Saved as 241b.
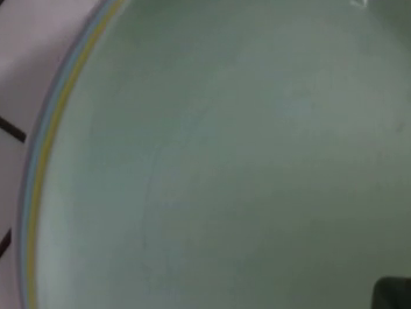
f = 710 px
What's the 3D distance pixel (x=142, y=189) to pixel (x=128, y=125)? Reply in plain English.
1.8 cm or so.
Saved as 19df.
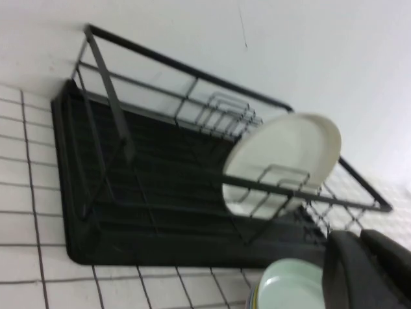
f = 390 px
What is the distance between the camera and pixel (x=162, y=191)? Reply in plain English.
About 50.2 cm from the camera.
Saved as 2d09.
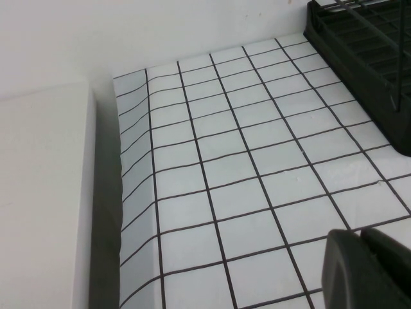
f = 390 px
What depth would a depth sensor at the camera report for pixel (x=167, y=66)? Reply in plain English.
Looks like 52.6 cm.
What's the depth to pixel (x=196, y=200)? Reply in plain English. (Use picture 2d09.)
About 33.7 cm.
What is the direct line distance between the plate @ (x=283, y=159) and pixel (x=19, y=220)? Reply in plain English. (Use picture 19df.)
Somewhere around 34.2 cm.
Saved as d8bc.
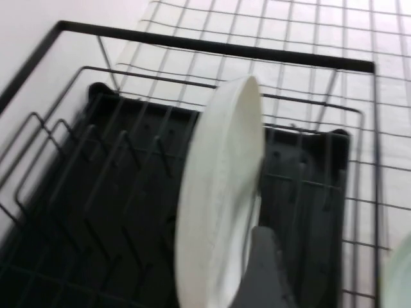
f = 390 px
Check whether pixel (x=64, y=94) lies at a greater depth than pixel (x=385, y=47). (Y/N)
N
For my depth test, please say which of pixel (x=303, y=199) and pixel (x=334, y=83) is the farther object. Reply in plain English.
Pixel (x=334, y=83) is the more distant one.
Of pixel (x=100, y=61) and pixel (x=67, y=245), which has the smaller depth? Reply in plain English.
Pixel (x=67, y=245), it seems.
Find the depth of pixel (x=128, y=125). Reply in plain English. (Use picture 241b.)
Its depth is about 18.6 cm.
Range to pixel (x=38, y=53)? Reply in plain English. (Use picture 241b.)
Depth: 20.4 cm.
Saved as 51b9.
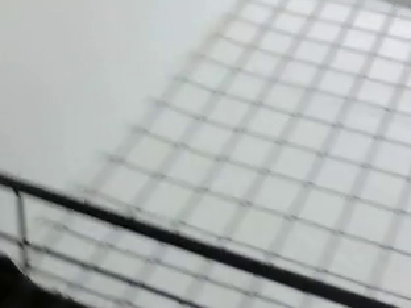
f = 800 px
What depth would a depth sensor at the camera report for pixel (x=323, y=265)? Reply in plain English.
Its depth is about 63.3 cm.
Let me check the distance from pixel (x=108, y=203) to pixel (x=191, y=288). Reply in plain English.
approx 11.6 cm
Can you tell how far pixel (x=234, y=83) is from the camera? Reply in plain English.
83.9 cm, roughly.
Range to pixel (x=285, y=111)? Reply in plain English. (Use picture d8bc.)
Close to 49.0 cm.
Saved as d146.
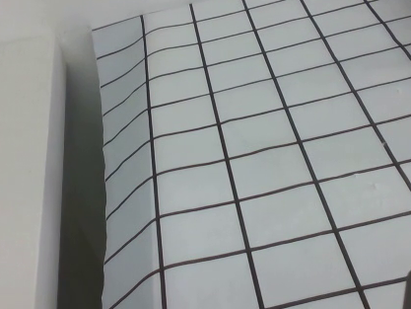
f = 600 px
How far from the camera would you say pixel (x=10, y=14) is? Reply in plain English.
Its depth is about 52.0 cm.
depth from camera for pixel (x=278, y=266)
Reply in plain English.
It's 30.5 cm away.
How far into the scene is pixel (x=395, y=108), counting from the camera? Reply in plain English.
Roughly 37.7 cm.
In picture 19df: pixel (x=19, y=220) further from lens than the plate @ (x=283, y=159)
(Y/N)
N
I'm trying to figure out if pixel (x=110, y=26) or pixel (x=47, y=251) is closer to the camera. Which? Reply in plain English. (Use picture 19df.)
Pixel (x=47, y=251) is closer.
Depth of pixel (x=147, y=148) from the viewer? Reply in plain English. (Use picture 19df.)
Around 56.3 cm.
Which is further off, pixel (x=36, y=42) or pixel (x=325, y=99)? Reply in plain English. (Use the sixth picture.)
That's pixel (x=36, y=42).
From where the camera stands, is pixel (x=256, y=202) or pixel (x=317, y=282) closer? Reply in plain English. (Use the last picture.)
Should be pixel (x=317, y=282).
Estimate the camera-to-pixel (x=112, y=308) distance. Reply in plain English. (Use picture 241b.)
Approximately 18.9 cm.
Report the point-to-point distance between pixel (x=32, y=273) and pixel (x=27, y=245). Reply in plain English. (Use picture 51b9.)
That's roughly 2.5 cm.
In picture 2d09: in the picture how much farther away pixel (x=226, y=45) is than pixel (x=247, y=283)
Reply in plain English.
Just about 25.9 cm.
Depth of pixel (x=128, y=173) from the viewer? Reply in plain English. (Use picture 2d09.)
Roughly 39.1 cm.
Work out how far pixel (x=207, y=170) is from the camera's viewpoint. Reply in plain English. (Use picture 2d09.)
Roughly 36.2 cm.
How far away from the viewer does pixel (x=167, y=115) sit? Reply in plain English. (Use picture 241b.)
Close to 19.2 cm.
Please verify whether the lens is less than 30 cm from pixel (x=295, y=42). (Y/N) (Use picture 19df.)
N
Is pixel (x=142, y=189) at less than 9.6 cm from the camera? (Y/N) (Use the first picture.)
N
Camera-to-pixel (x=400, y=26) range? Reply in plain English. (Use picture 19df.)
About 71.1 cm.
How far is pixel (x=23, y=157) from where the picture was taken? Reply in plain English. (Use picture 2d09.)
It's about 42.5 cm away.
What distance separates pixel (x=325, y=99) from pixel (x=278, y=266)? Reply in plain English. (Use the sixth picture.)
Roughly 13.8 cm.
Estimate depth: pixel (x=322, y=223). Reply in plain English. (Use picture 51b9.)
Close to 67.3 cm.
